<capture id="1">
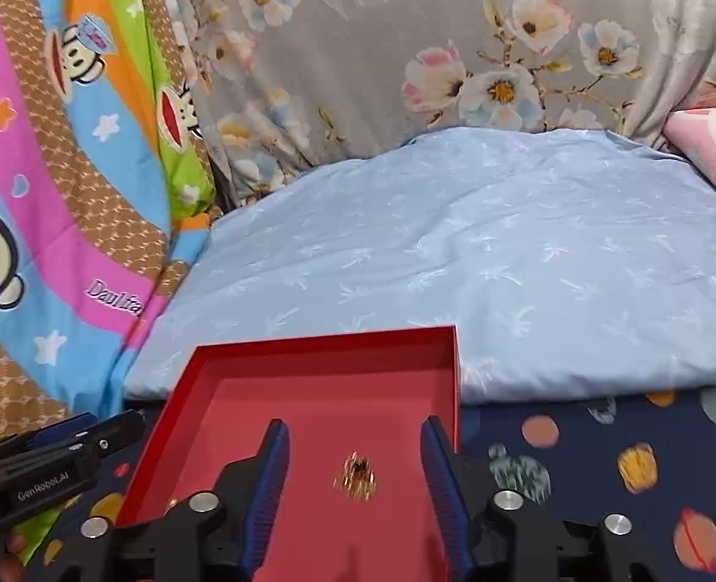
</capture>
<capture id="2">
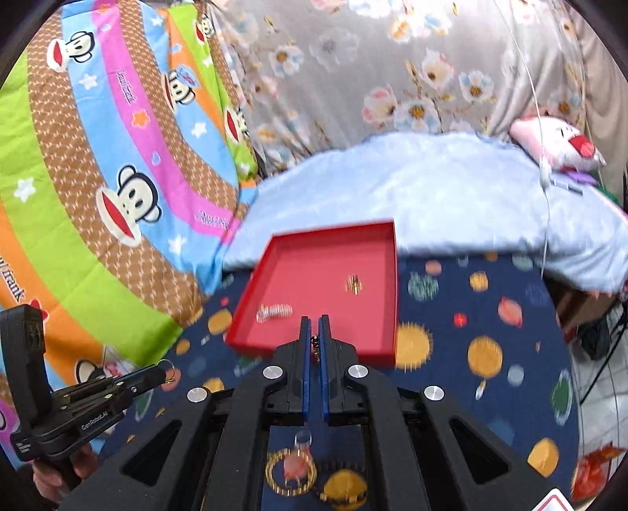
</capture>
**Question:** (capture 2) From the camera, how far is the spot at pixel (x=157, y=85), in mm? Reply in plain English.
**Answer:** Close to 532 millimetres.

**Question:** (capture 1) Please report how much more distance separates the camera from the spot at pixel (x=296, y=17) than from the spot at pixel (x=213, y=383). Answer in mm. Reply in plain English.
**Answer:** About 427 millimetres further away.

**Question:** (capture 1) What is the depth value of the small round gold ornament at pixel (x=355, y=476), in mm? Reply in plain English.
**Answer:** Somewhere near 246 millimetres.

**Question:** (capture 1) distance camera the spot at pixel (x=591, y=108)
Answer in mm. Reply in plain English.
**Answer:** It's about 765 millimetres away.

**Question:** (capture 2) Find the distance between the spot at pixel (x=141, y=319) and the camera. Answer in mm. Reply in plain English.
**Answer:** Approximately 394 millimetres.

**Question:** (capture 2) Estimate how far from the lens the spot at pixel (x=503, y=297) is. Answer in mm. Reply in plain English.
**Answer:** About 290 millimetres from the camera.

